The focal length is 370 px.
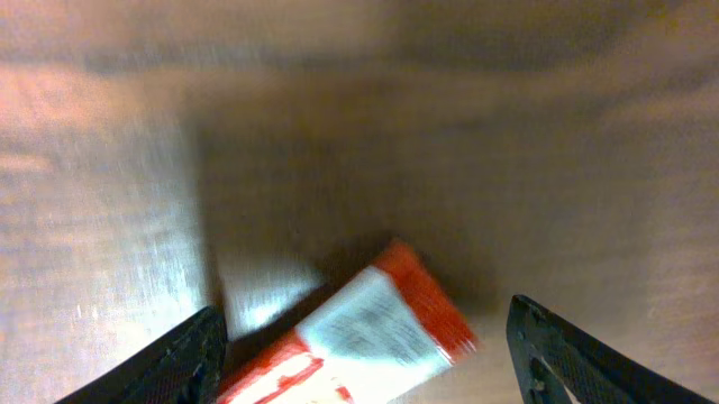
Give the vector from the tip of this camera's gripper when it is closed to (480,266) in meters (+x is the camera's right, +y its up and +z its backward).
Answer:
(0.034, 0.017, -0.004)

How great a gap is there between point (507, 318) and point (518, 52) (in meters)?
0.06

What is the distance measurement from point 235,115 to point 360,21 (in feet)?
0.12

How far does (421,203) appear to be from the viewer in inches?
3.70

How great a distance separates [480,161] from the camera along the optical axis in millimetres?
93

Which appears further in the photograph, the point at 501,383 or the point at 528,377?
the point at 501,383

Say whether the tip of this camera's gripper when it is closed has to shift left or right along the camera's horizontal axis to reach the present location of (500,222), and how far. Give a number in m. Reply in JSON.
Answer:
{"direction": "right", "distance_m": 0.038}

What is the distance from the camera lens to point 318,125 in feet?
0.29

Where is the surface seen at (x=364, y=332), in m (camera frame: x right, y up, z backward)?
(0.002, -0.032, -0.088)

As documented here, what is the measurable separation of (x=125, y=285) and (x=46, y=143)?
0.127ft

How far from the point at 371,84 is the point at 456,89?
0.069 ft

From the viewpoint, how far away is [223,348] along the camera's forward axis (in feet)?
0.32

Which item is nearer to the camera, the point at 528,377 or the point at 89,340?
the point at 528,377

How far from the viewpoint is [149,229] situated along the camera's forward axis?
0.09 m

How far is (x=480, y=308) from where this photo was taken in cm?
10.1

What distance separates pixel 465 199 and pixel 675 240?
0.06 m

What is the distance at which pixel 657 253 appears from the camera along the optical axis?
10.2 cm

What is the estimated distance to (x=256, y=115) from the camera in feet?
0.28

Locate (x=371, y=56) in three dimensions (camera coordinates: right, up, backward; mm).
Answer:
(4, 34, -85)

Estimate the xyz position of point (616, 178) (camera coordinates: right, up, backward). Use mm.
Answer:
(69, 6, -96)

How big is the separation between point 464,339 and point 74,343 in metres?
0.10

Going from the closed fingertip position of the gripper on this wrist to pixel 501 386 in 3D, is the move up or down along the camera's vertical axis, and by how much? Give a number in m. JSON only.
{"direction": "down", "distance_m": 0.021}

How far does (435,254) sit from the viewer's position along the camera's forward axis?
97 mm

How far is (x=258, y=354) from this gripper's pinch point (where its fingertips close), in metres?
0.03
